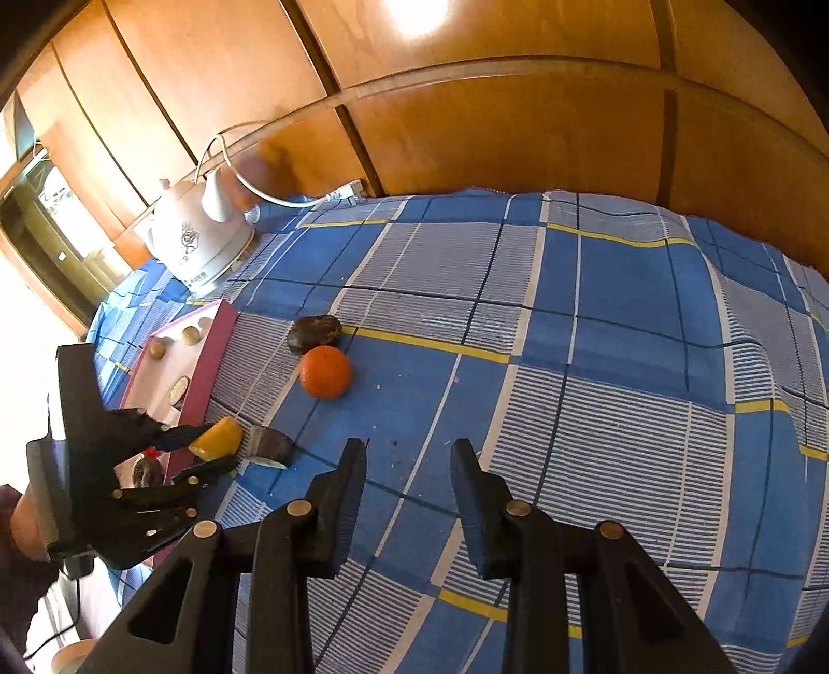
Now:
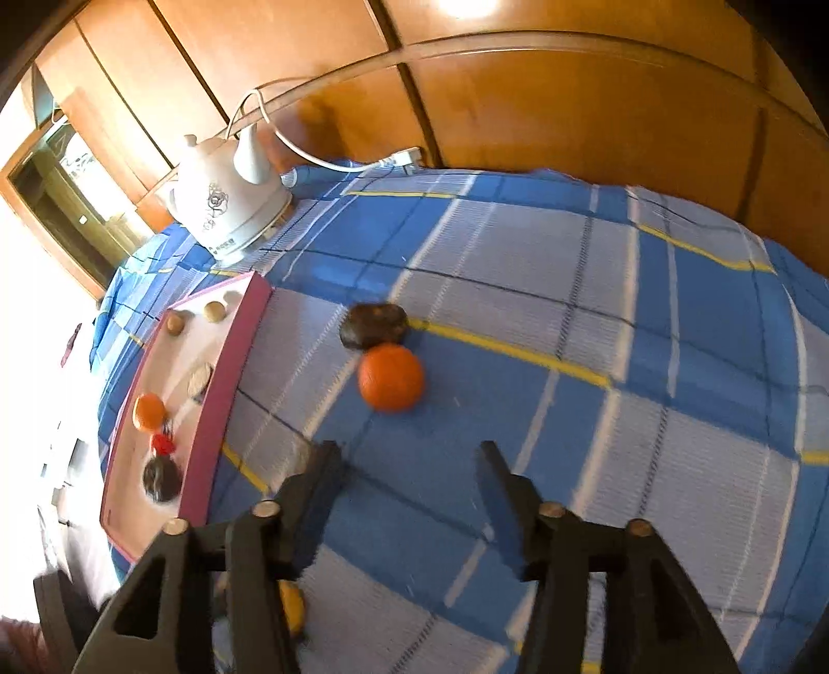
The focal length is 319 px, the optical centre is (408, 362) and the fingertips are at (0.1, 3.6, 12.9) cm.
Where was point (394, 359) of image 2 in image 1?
[326, 357]
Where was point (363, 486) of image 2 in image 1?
[306, 460]
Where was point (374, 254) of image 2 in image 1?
[319, 277]
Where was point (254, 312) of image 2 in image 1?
[223, 333]
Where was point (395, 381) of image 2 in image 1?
[326, 374]
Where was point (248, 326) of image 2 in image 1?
[219, 345]
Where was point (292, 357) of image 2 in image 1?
[254, 368]
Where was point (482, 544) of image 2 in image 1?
[401, 500]
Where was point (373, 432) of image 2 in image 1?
[314, 418]
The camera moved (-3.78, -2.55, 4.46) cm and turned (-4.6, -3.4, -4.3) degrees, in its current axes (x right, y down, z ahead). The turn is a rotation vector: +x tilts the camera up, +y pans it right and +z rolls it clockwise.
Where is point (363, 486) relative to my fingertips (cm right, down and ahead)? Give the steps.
Match in image 1: (306, 460)
Lens distortion: small
Without the rotation = (306, 460) rotated by (4.6, 3.4, 4.3) degrees = (322, 424)
Parallax in y = 424 - 486 = -62 px
Pixels from centre = 424 - 362 = 62 px
Depth = (focal length · move down - pixels from centre · move ahead) / parallax = (319 · (-2.55) - 62 · 4.46) / (-62) = (-813.45 - 276.52) / (-62) = -1089.97 / (-62) = 17.6 cm
Right of the camera ≈ -2.6 cm
Down from the camera ≈ 7.2 cm
From the fingertips = (right, down, depth) - fingertips = (-2.6, 7.2, 17.6) - (0.1, 3.6, 12.9) = (-2.7, 3.6, 4.7) cm
Between the fingers? no
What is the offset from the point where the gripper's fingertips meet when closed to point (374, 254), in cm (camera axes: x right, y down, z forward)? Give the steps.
Match in image 1: (319, 277)
Lens distortion: too large to triangulate
Estimated depth ≈ 28.6 cm
Right of the camera ≈ -3.2 cm
Down from the camera ≈ -10.1 cm
From the fingertips = (right, down, depth) - fingertips = (-3.2, -10.1, 28.6) - (0.1, 3.6, 12.9) = (-3.3, -13.7, 15.7) cm
Between the fingers? no
